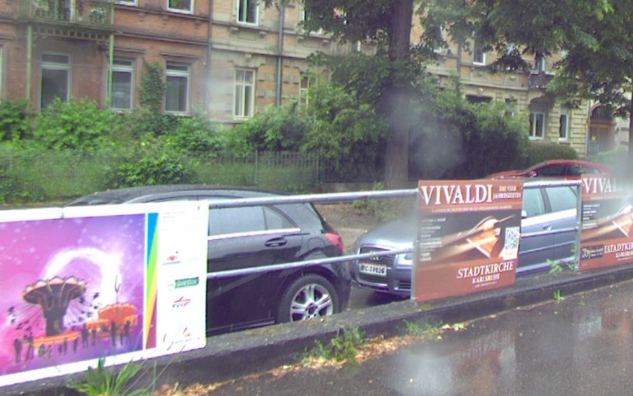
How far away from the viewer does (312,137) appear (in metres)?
22.9

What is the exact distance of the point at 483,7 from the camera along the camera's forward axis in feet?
80.6

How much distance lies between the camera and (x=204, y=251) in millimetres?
6381

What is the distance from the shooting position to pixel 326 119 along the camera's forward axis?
2369cm

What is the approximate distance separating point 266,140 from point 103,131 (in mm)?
4849

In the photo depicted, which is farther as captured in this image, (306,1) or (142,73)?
(142,73)

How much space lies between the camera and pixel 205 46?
27.7m

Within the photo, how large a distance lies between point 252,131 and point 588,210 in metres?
18.3

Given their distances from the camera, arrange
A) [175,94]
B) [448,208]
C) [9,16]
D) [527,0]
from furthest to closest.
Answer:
1. [175,94]
2. [9,16]
3. [527,0]
4. [448,208]

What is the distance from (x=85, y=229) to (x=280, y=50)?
26060 mm

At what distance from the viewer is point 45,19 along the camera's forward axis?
2297cm

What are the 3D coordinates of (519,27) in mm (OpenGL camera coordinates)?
(3726, 3019, -13171)

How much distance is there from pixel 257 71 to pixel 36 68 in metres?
8.11

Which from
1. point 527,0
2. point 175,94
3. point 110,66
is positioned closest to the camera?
point 527,0

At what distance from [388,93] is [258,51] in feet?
46.9

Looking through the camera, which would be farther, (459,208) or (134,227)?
(459,208)

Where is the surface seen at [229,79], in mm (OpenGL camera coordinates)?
(-3236, 4330, -28363)

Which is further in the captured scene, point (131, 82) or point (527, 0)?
point (131, 82)

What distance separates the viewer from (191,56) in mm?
27368

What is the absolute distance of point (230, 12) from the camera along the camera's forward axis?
28079mm

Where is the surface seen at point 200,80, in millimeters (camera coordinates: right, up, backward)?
(-4195, 4173, -27697)

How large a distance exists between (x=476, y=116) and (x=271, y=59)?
845 centimetres

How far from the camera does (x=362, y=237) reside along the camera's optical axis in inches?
358
